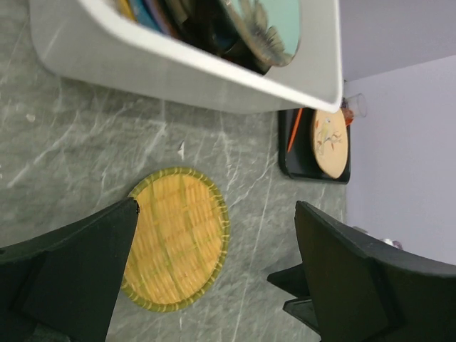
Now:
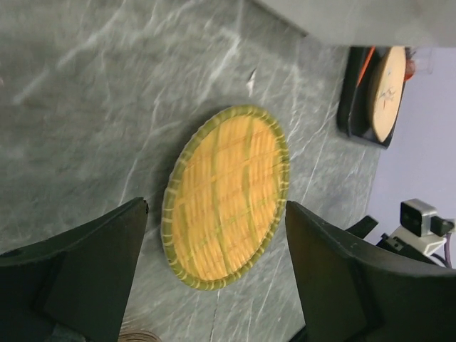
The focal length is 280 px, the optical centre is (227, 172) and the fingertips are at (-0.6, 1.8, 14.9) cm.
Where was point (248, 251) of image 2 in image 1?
[199, 280]
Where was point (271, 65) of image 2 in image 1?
[198, 135]
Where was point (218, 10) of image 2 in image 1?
[144, 109]
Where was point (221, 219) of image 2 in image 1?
[170, 254]
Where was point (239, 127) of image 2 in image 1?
[171, 183]
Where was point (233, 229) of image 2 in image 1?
[182, 262]
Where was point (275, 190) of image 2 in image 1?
[218, 228]
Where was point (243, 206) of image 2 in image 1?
[189, 243]
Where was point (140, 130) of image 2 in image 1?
[93, 194]
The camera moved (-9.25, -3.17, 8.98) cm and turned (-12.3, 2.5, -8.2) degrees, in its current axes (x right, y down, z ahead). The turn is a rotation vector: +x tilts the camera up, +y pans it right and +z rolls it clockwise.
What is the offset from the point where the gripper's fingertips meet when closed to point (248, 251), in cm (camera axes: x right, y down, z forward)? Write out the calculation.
In image 1: (199, 280)
Lens distortion: small
Without the rotation = (199, 280) rotated by (12.3, -2.5, 8.2) degrees = (178, 210)
Disparity in x = 178 - 248 = -70 px
Pixels from centre = 178 - 227 = -49 px
Depth = (focal length * move right - pixels from centre * move ahead) / disparity = (280 * (-9.25) - (-49) * 8.98) / (-70) = (-2590 - (-440.02)) / (-70) = -2149.98 / (-70) = 30.7 cm
Right of the camera = (x - centre x) * depth / focal length = (248 - 227) * 30.7 / 280 = 2.3 cm
Down from the camera = (y - centre y) * depth / focal length = (251 - 172) * 30.7 / 280 = 8.7 cm
Offset = (right, down, depth) - fingertips = (2.3, 8.7, 30.7) - (-0.6, 1.8, 14.9) = (2.9, 6.9, 15.8) cm
Between the fingers? no
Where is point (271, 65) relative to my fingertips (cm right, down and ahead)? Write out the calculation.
In image 1: (198, 135)
Lens distortion: small
Without the rotation = (198, 135) rotated by (12.3, -2.5, 8.2) degrees = (194, 66)
Disparity in x = 194 - 271 = -77 px
Pixels from centre = 194 - 227 = -33 px
Depth = (focal length * move right - pixels from centre * move ahead) / disparity = (280 * (-9.25) - (-33) * 8.98) / (-77) = (-2590 - (-296.34)) / (-77) = -2293.66 / (-77) = 29.8 cm
Right of the camera: about 4.8 cm
Down from the camera: about -11.5 cm
Offset = (right, down, depth) - fingertips = (4.8, -11.5, 29.8) - (-0.6, 1.8, 14.9) = (5.4, -13.3, 14.9) cm
Between the fingers? no
